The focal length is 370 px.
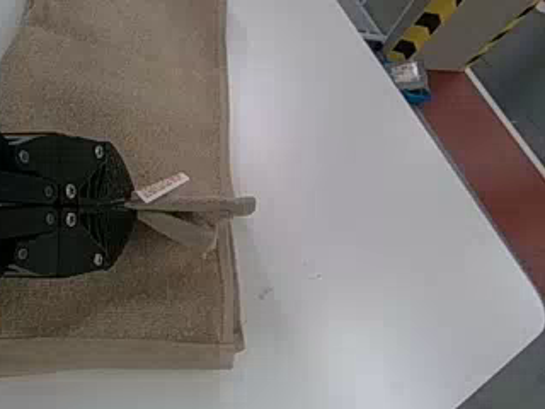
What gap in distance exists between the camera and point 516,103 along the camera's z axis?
2.940m

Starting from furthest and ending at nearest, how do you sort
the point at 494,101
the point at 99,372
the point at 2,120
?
1. the point at 494,101
2. the point at 2,120
3. the point at 99,372

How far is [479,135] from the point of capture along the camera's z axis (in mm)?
2384

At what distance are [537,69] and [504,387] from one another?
11.106 ft

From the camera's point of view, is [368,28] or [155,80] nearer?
[155,80]

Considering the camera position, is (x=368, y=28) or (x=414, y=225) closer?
(x=414, y=225)

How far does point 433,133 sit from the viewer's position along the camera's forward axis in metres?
2.151

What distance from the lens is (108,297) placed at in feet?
0.729

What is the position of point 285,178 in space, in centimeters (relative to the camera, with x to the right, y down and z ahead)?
(1.1, -2.4, 34.0)

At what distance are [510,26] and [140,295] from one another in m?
3.002

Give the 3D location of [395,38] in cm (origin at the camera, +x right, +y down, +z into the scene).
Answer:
(74.8, -100.9, 225.8)

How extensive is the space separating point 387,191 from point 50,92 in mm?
321

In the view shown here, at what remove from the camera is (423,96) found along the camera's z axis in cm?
215.5

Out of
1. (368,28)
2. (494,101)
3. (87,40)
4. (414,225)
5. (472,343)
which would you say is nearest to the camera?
(87,40)

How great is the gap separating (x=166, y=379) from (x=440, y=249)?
0.296 m

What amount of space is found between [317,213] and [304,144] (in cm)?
7.9

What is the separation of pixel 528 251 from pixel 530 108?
1632mm

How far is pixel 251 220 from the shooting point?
300 millimetres

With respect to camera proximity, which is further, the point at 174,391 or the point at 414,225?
the point at 414,225

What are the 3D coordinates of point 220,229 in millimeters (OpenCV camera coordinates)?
(-39, 18, 273)

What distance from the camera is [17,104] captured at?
250 millimetres

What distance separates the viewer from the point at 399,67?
211.5cm

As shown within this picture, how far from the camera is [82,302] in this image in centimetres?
21.4
